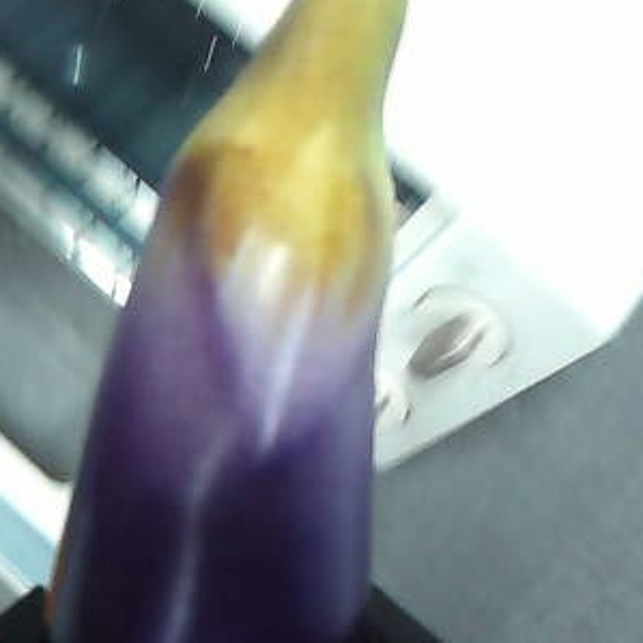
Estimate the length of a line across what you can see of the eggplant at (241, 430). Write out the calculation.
True size ~ 2.6 cm
Opposite edges: (92, 422), (371, 438)
Size in the image = sqrt((371 - 92)**2 + (438 - 422)**2) = 279 px
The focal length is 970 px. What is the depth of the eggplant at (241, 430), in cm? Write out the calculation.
Depth = focal length * true size / size in the image = 970 * 2.6 / 279 = 9.0 cm
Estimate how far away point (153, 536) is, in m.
0.08
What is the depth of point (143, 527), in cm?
8.5
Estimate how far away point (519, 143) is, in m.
0.33
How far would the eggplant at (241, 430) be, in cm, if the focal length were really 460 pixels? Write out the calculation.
Depth = focal length * true size / size in the image = 460 * 2.6 / 279 = 4.3 cm
